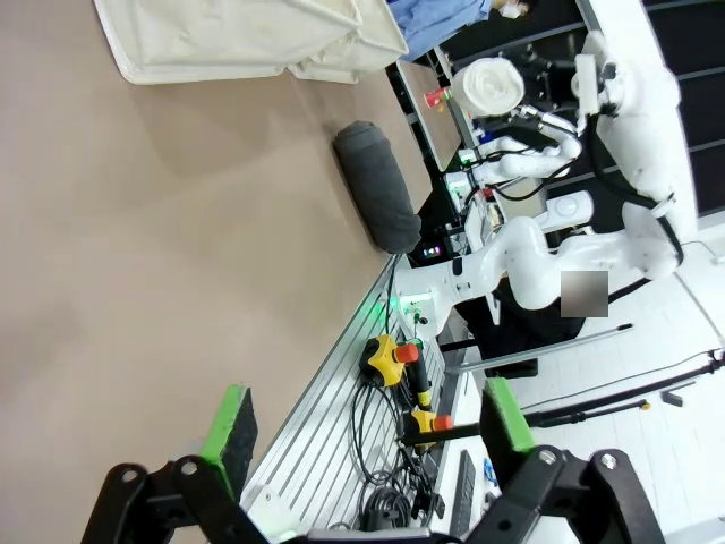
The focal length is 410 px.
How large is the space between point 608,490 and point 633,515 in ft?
0.037

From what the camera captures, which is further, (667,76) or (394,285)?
(394,285)

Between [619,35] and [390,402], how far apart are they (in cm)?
433.4

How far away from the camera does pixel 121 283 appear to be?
243mm

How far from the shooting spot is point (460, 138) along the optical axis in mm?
2816

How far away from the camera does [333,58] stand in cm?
53.3

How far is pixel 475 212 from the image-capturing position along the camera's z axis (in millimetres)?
2350

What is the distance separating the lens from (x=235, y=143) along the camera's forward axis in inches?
15.23

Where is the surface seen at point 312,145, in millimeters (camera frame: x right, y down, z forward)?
(-68, -181, 538)

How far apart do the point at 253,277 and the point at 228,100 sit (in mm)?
193

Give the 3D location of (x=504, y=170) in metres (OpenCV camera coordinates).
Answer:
(0.705, -0.533, 1.904)

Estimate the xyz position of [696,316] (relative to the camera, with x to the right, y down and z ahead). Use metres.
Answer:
(2.639, 0.303, 2.472)

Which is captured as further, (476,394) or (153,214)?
(476,394)

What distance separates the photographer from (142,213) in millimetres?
270

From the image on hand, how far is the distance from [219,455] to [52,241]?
0.192m

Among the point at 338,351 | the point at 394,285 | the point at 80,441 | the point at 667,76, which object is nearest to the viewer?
the point at 80,441

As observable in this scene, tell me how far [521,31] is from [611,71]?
13.945ft

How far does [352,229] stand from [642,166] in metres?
0.464

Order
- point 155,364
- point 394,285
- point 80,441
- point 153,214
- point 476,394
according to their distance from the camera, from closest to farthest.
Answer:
point 80,441 → point 155,364 → point 153,214 → point 394,285 → point 476,394

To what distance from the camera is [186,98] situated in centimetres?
33.5

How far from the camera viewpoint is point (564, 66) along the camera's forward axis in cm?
47.7

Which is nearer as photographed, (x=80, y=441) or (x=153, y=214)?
(x=80, y=441)

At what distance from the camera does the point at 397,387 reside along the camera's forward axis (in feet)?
2.994
